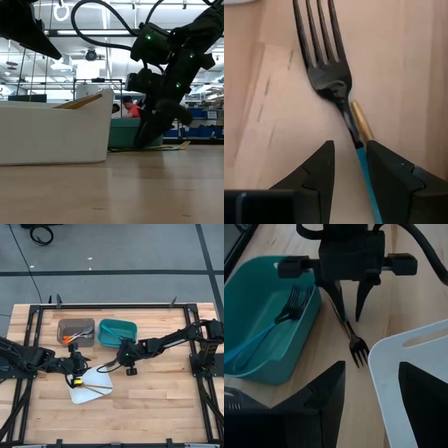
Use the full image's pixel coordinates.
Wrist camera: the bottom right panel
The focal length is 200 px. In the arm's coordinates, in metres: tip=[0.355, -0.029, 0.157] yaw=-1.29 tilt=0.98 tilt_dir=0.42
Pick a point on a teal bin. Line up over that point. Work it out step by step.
Teal bin: at (250, 317)
Going straight down, the gripper lands at: (393, 431)
Offset right in the image: about -0.242 m
Offset up in the image: about 0.199 m
Image right, in the arm's axes = (cos(yaw), sin(yaw)) = (cos(-1.29), sin(-1.29)) = (0.277, -0.961)
Image up, in the arm's axes = (-sin(yaw), cos(yaw)) = (0.961, 0.277)
Move = offset right * image right + offset up * image up = -0.242 * (0.277, -0.961) + 0.199 * (0.961, 0.277) = (0.124, 0.288) m
New position = tip + move = (0.355, -0.029) + (0.124, 0.288) = (0.479, 0.259) m
Length of the move = sqrt(0.124^2 + 0.288^2) = 0.314 m
Already lined up (within 0.02 m)? 0.314 >= 0.02, so no
